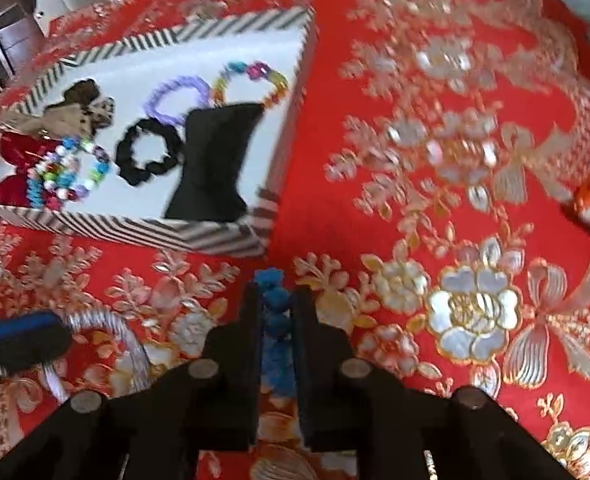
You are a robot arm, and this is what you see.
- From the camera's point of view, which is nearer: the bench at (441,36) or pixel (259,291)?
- Pixel (259,291) is nearer.
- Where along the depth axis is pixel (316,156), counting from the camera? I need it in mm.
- 242 millimetres from the camera.
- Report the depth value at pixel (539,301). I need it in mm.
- Around 163 millimetres.
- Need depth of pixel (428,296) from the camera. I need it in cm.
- Looks like 18.0 centimetres.
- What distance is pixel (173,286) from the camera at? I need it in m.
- The camera is 0.214 metres from pixel (173,286).
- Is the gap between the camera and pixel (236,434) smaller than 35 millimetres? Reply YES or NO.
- NO
